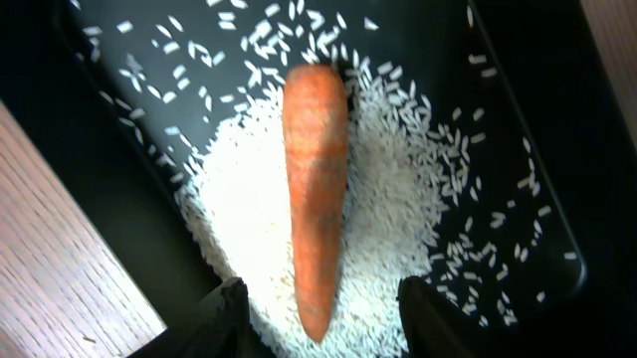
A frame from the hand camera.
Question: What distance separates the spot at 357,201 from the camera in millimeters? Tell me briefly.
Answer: Estimated at 158 mm.

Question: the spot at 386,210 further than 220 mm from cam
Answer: no

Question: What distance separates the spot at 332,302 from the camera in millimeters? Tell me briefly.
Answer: Estimated at 157 mm.

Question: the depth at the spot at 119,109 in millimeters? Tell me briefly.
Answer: 151 mm, roughly.

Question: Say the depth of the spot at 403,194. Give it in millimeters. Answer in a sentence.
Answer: It's 156 mm away.

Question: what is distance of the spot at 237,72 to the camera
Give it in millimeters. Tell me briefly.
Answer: Somewhere near 147 mm.

